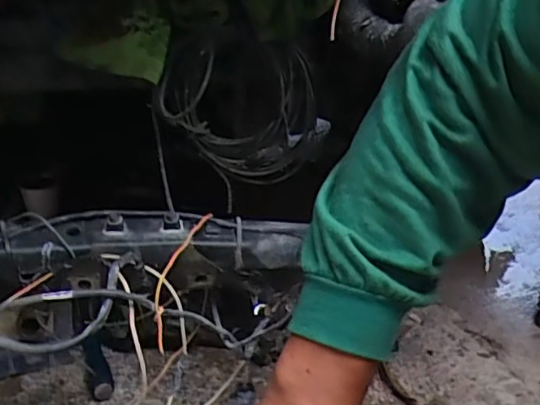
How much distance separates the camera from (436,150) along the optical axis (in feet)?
1.067

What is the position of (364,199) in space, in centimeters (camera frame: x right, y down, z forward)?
(5.7, -0.2, 34.5)

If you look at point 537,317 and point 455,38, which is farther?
point 537,317

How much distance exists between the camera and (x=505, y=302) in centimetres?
104.5

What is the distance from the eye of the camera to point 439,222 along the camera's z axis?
336 millimetres

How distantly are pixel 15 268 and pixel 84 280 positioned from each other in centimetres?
4.9

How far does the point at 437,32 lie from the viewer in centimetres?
32.7

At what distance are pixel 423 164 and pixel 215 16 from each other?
0.278 m

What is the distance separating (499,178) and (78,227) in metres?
0.300

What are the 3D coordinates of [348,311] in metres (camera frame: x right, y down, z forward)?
(0.047, 0.066, 0.345)

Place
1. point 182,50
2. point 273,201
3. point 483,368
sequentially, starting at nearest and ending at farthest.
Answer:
1. point 182,50
2. point 273,201
3. point 483,368

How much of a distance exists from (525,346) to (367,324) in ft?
2.287

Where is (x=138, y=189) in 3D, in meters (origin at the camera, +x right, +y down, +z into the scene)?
(-0.333, -0.034, 1.460)

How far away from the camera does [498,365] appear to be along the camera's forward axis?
84.5 cm

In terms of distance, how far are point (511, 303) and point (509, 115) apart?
2.691 feet

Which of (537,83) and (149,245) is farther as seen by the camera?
(149,245)

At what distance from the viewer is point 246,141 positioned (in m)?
0.598

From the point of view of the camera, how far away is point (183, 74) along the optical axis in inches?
21.89

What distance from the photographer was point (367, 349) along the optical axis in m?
0.349

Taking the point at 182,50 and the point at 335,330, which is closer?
the point at 335,330

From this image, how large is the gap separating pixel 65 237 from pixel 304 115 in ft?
0.843

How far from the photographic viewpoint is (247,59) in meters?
0.577

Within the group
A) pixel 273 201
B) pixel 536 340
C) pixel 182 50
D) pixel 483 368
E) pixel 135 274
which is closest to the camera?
pixel 135 274
